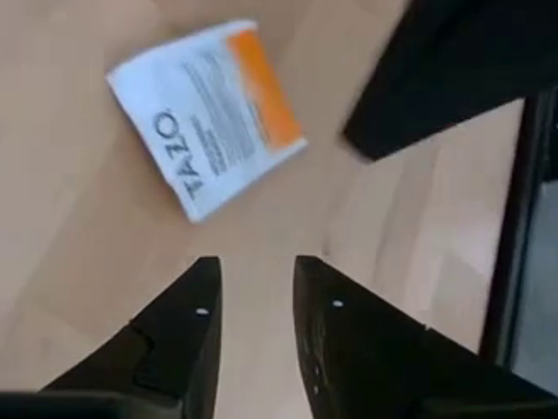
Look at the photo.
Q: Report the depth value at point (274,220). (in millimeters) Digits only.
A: 245
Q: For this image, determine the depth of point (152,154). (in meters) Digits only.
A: 0.201
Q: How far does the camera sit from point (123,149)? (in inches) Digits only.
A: 7.9
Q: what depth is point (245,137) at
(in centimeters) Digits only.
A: 23.4
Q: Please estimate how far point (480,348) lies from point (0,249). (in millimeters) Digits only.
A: 262
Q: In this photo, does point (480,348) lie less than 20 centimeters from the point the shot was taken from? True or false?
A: false
